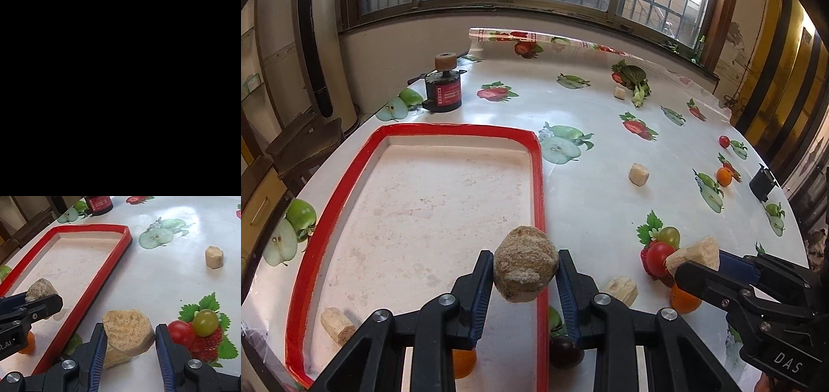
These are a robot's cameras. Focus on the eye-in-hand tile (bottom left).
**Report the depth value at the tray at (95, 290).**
Depth: 24.3 centimetres.

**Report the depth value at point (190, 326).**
Depth: 16.5 centimetres.

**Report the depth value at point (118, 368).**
Depth: 18.7 centimetres.

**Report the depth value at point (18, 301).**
Depth: 18.4 centimetres.

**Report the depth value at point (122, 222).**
Depth: 36.5 centimetres.

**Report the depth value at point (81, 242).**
Depth: 35.6 centimetres.

